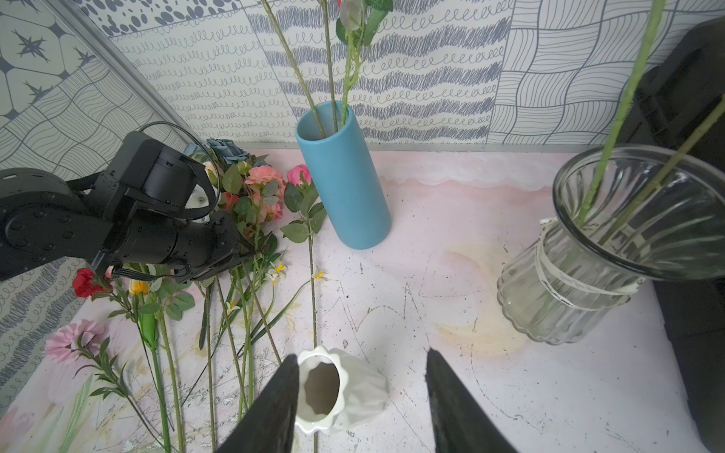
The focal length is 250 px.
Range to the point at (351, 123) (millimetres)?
Close to 275 mm.
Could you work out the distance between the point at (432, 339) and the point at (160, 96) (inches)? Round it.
~33 in
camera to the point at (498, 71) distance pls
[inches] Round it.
Looks like 16 in.
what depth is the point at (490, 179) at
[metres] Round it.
About 0.45 m from the camera.
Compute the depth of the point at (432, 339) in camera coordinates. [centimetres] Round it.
Approximately 34 cm.
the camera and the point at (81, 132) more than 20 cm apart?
Yes
